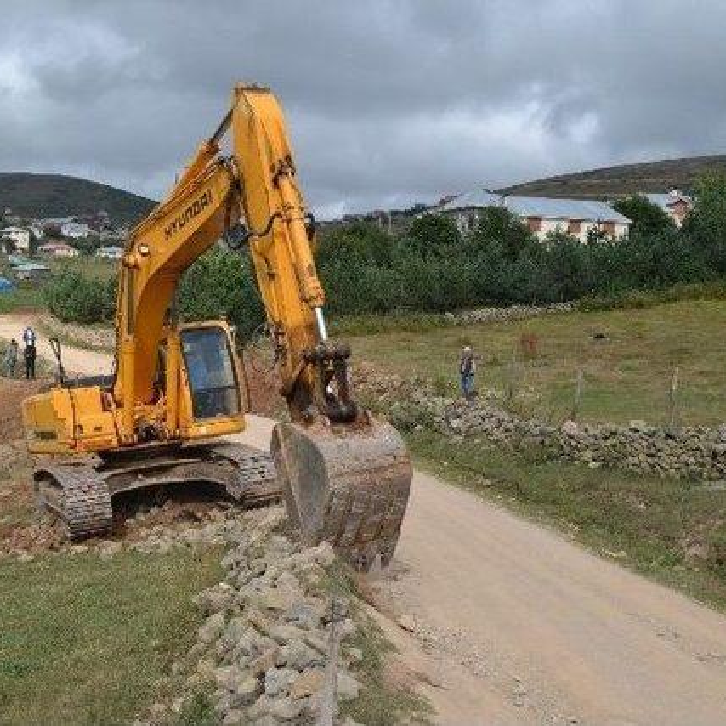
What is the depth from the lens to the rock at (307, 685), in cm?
787.9
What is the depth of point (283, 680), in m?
8.016
